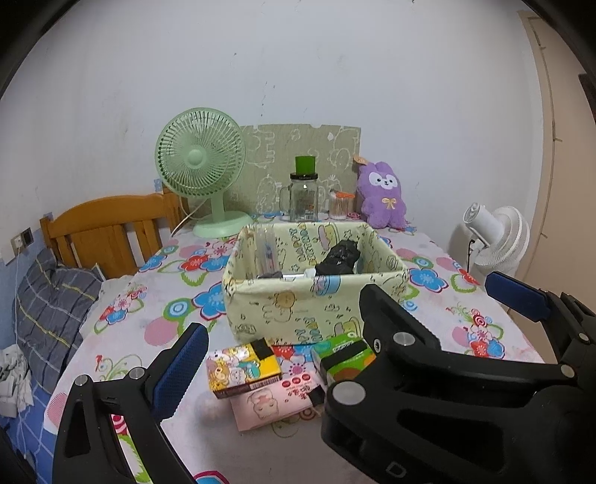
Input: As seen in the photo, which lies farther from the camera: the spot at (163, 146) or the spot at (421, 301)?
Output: spot at (163, 146)
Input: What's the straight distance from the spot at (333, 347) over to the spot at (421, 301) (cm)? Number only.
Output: 19
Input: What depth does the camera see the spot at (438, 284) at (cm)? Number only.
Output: 36
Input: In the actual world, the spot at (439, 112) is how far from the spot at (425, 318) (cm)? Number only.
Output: 72
